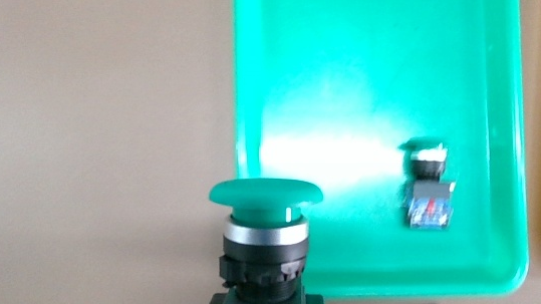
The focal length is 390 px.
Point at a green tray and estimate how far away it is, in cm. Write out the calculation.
Location: (378, 40)
Endpoints: (237, 116), (521, 112)
Apparent size = √((521 − 237)² + (116 − 112)²) = 284 px
Actual size ≈ 24.8 cm
Distance = focal length × actual size / apparent size = 390 × 24.8 / 284 = 34.1 cm
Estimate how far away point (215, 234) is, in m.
0.361
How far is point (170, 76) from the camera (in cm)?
36.5
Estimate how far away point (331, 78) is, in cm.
36.2
